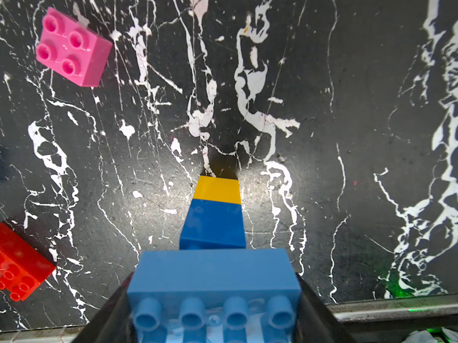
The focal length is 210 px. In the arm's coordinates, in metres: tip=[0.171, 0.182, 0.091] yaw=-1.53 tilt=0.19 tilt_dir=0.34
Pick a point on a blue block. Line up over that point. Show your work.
Blue block: at (214, 227)
Going straight down, the gripper lands at: (219, 281)
Offset right in the image ~ -0.004 m
Offset up in the image ~ 0.011 m
Image right, in the arm's axes = (cos(yaw), sin(yaw)) = (cos(-1.53), sin(-1.53)) = (0.041, -0.999)
Image up, in the arm's axes = (-sin(yaw), cos(yaw)) = (0.999, 0.041)
Move = offset right * image right + offset up * image up = -0.004 * (0.041, -0.999) + 0.011 * (0.999, 0.041) = (0.011, 0.004) m
Target = tip + move = (0.171, 0.182) + (0.011, 0.004) = (0.182, 0.186) m
Length of the move = sqrt(0.011**2 + 0.004**2) = 0.012 m
Lined up before the move (within 0.02 m)? 0.012 < 0.02, so yes
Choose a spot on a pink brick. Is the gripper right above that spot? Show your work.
Pink brick: at (73, 51)
Going straight down, the gripper lands at: (219, 281)
Offset right in the image ~ -0.096 m
Offset up in the image ~ 0.102 m
Image right, in the arm's axes = (cos(yaw), sin(yaw)) = (cos(-1.53), sin(-1.53)) = (0.041, -0.999)
Image up, in the arm's axes = (-sin(yaw), cos(yaw)) = (0.999, 0.041)
Move = offset right * image right + offset up * image up = -0.096 * (0.041, -0.999) + 0.102 * (0.999, 0.041) = (0.098, 0.100) m
Target = tip + move = (0.171, 0.182) + (0.098, 0.100) = (0.269, 0.282) m
Length of the move = sqrt(0.098**2 + 0.100**2) = 0.140 m
Lined up (within 0.02 m)? 0.140 >= 0.02, so no
